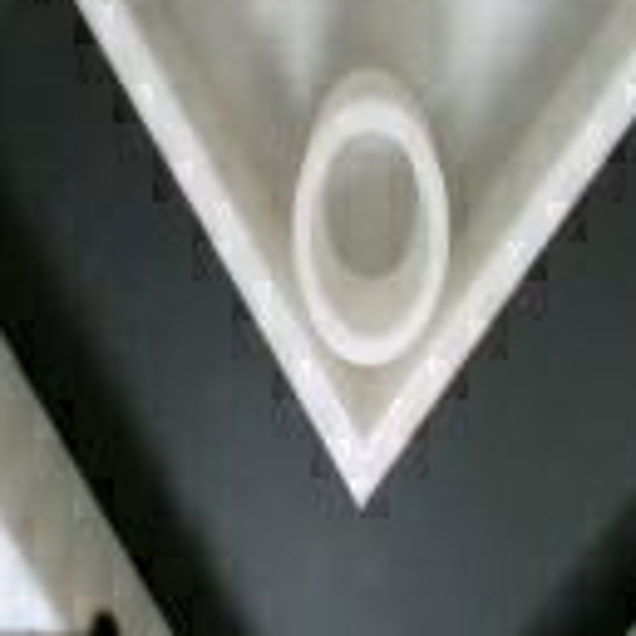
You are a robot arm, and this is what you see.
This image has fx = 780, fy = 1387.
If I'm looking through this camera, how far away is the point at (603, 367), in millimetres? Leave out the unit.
189

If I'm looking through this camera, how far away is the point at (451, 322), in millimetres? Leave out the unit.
152

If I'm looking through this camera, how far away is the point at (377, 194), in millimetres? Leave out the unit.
175

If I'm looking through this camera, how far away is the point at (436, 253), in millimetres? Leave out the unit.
150

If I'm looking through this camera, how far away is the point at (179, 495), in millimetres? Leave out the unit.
202

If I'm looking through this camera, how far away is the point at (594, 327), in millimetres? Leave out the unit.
188

